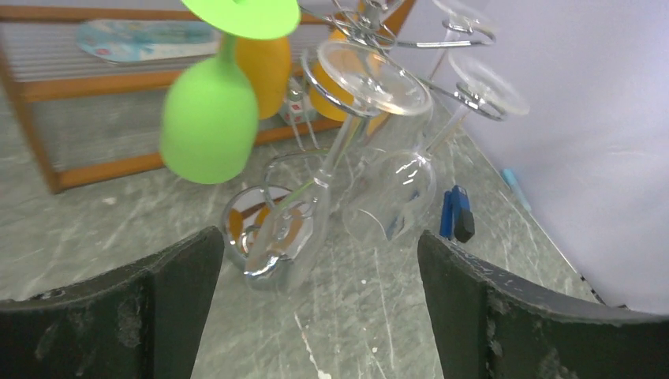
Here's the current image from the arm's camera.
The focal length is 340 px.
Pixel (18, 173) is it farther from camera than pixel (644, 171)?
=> no
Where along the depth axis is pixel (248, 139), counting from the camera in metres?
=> approx. 0.288 metres
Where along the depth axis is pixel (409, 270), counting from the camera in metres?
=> approx. 0.546 metres
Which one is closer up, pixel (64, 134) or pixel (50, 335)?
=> pixel (50, 335)
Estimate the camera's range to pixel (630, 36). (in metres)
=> approx. 0.609 metres
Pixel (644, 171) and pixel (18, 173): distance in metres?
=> approx. 0.987 metres
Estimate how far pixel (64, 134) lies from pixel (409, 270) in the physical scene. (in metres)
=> approx. 0.541 metres
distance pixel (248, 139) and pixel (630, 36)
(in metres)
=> approx. 0.727 metres
